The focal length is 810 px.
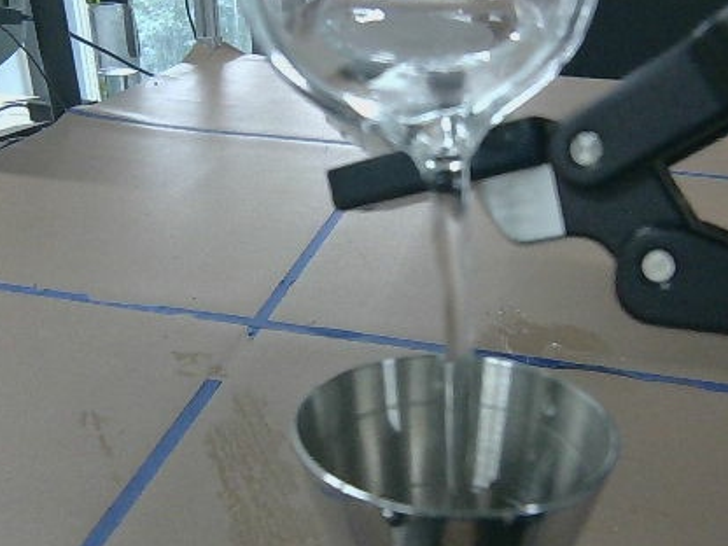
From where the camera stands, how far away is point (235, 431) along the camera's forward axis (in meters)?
0.460

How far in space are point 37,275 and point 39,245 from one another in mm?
56

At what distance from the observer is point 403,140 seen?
13.2 centimetres

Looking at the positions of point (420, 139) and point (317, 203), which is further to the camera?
point (317, 203)

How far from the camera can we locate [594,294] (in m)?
0.604

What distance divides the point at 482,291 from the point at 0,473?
0.344 meters

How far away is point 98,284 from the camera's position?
2.019 ft

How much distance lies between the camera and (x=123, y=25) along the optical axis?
1.270m

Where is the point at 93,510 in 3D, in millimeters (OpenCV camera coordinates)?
(-134, 117, 405)

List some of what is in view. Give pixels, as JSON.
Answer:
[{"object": "steel jigger", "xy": [454, 504]}, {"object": "glass cup", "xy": [415, 7]}]

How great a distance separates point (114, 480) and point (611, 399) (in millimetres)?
287

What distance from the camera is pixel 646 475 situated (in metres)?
0.427

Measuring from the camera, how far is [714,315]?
4.66 inches

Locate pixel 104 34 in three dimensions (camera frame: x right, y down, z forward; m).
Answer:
(-0.398, -0.366, 1.256)

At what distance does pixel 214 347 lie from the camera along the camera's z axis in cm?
53.9

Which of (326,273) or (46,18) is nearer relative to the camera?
(326,273)

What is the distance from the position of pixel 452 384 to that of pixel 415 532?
52 millimetres

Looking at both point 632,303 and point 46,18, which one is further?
point 46,18
